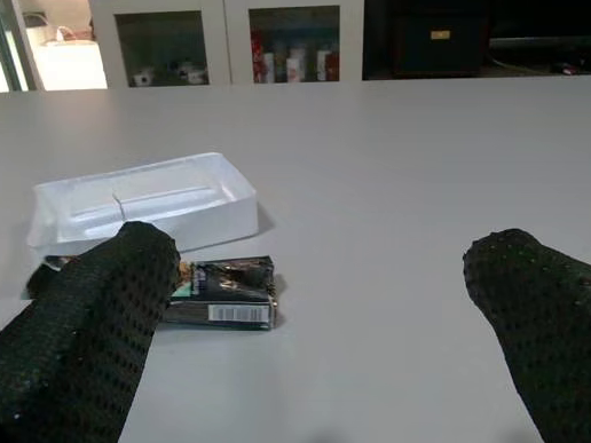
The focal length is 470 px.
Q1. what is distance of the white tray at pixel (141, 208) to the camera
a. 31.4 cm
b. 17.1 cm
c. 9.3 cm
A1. a. 31.4 cm

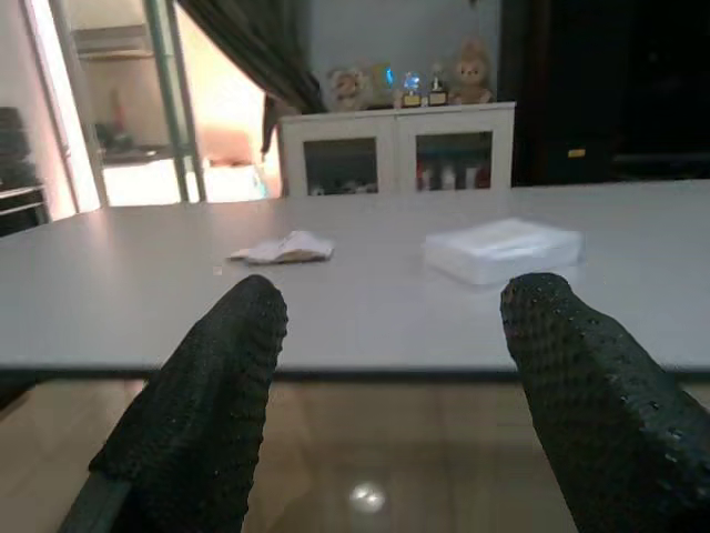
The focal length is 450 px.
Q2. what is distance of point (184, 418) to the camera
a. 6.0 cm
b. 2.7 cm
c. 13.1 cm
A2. a. 6.0 cm

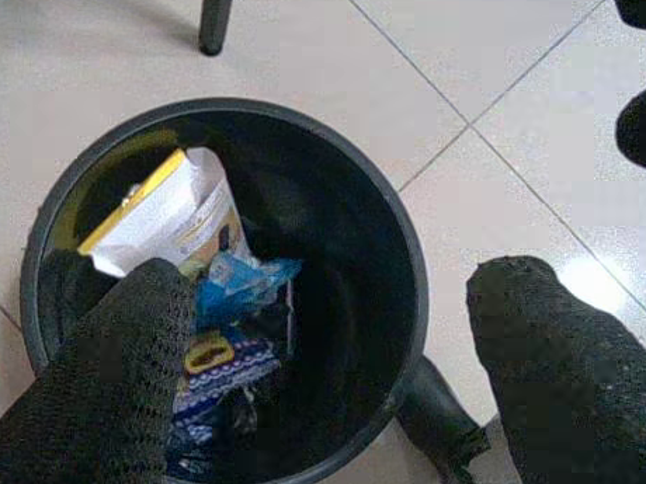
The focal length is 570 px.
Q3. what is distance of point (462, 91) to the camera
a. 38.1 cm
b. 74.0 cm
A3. b. 74.0 cm

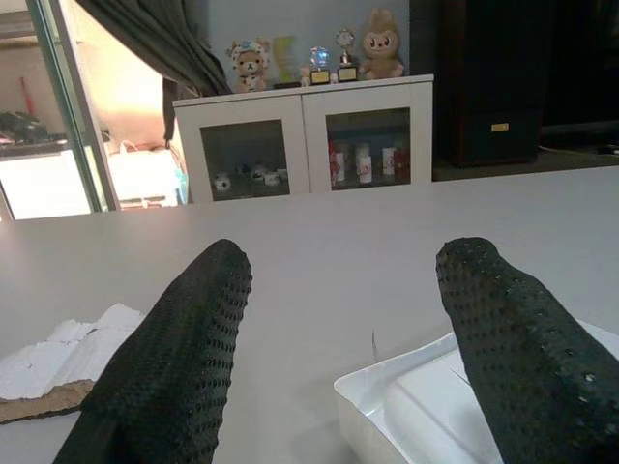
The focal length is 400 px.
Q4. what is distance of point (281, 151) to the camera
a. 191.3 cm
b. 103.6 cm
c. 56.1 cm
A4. b. 103.6 cm

